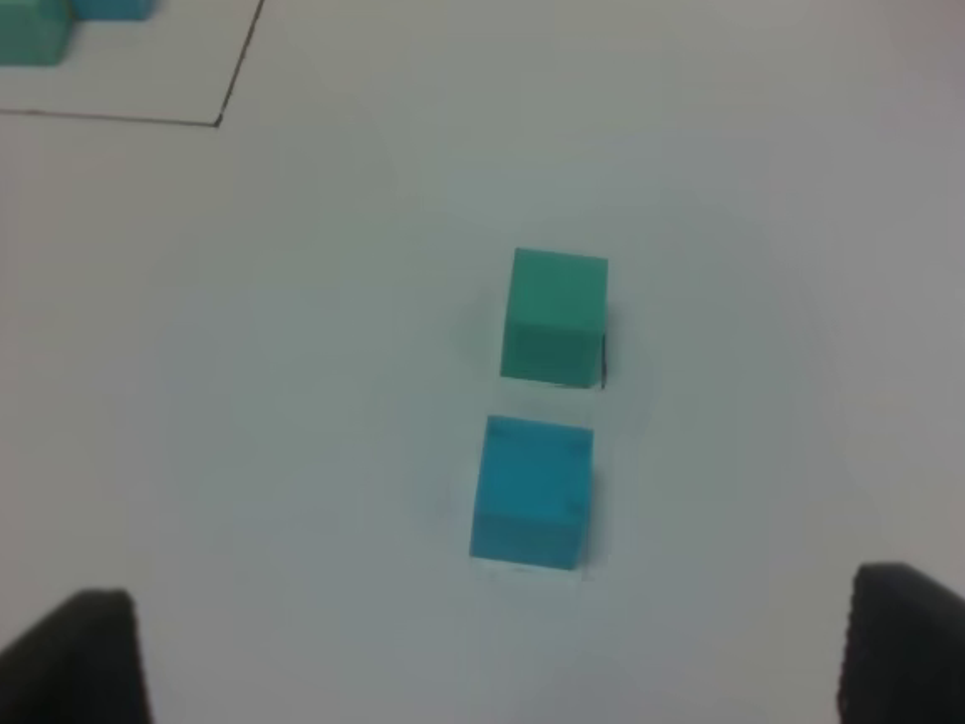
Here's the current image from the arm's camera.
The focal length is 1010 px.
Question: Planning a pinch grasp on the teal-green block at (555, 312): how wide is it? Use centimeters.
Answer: 3.9 centimeters

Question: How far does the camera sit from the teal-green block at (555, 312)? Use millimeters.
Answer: 399 millimeters

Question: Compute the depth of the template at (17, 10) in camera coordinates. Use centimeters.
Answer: 50.1 centimeters

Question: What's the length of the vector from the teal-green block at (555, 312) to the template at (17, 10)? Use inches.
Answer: 12.3 inches

